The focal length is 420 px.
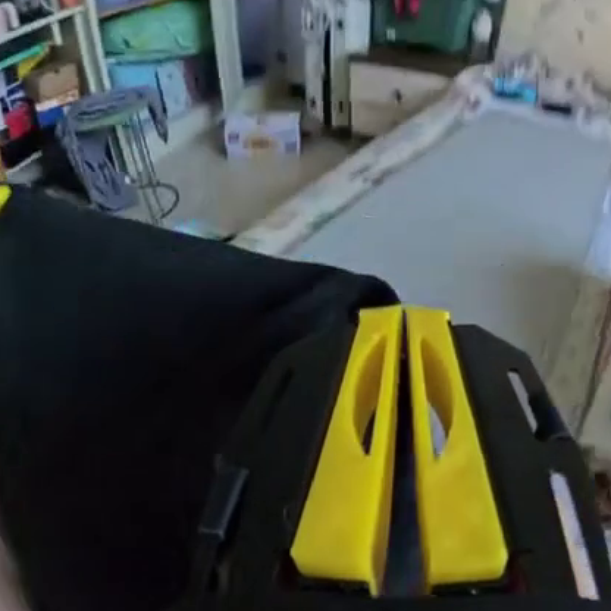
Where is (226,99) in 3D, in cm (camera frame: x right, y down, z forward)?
(-63.2, -149.6, 291.4)

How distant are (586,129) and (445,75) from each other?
0.85 m

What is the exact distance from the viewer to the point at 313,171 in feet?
8.23

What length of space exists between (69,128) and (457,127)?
6.007 ft

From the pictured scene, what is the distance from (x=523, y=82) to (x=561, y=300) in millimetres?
1605

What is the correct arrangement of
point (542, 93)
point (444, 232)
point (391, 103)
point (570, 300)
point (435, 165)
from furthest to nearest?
1. point (391, 103)
2. point (542, 93)
3. point (435, 165)
4. point (444, 232)
5. point (570, 300)

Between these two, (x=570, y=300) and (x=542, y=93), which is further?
(x=542, y=93)

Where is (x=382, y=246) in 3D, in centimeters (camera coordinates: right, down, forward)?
(16.5, -13.1, 89.8)

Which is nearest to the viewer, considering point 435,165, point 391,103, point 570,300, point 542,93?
point 570,300

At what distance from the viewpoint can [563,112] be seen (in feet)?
5.13

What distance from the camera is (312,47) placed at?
2.41m

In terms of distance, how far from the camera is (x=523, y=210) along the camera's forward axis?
37.83 inches

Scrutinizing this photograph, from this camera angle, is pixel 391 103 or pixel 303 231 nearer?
pixel 303 231

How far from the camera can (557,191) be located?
1028 millimetres

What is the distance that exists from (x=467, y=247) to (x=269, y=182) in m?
1.80

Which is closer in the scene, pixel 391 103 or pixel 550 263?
pixel 550 263

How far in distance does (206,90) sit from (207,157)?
0.72m

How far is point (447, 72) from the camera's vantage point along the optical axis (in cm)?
198.9

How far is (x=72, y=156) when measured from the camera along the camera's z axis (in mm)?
2049

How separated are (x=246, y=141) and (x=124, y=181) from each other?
2.656ft

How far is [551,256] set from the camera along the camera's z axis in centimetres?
81.6

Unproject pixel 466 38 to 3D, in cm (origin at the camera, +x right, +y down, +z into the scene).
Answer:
(86.8, -162.2, 209.4)

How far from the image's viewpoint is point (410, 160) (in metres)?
1.23
